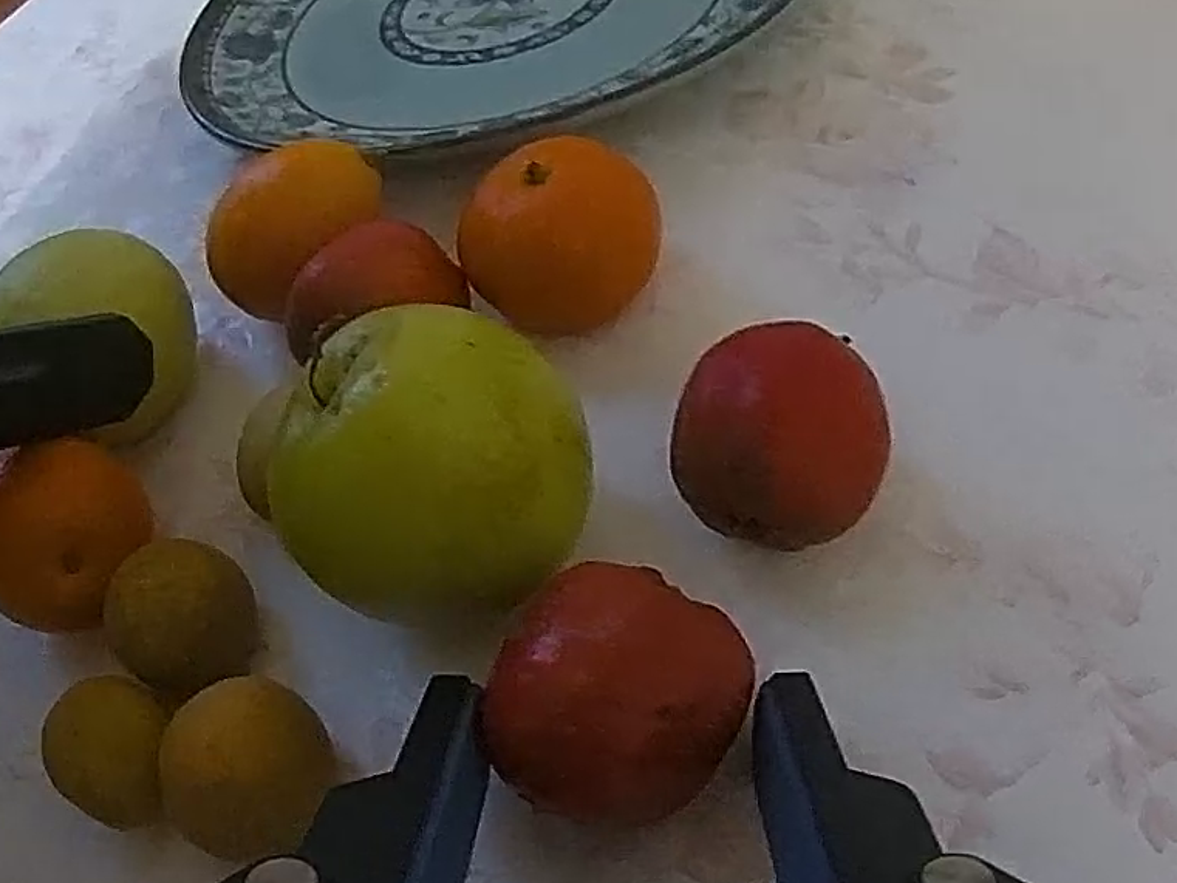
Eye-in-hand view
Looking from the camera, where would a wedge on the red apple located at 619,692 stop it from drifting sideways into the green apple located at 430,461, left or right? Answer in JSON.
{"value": "left"}
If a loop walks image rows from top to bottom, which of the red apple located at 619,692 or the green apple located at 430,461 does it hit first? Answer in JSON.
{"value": "the green apple"}
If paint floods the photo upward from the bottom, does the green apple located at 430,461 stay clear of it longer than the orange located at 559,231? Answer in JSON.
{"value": "no"}
